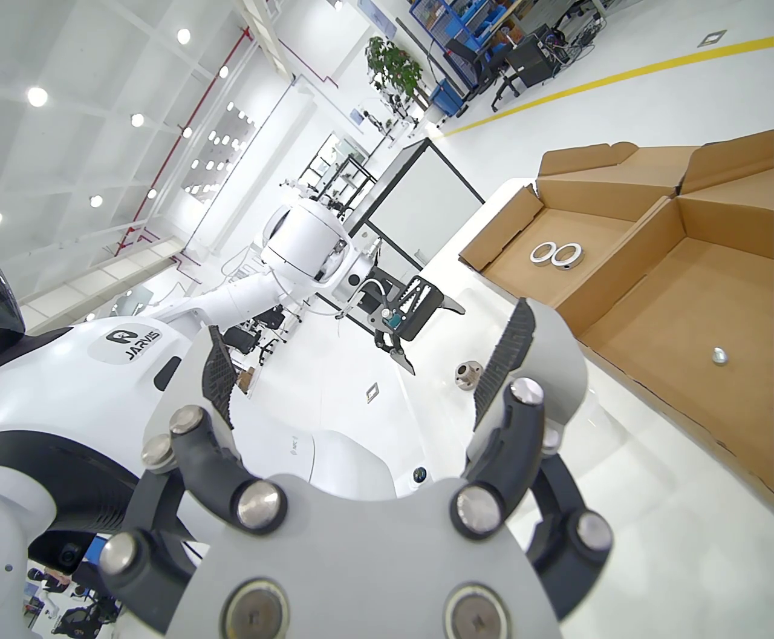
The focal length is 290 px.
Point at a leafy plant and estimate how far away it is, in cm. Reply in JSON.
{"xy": [393, 67], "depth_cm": 356.8}
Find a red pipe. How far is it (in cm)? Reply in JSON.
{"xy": [245, 32], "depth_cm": 478.1}
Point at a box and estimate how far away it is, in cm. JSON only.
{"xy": [684, 282], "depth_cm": 32.7}
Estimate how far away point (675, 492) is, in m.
0.236
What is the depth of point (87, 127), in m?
3.540
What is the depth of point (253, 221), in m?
5.781
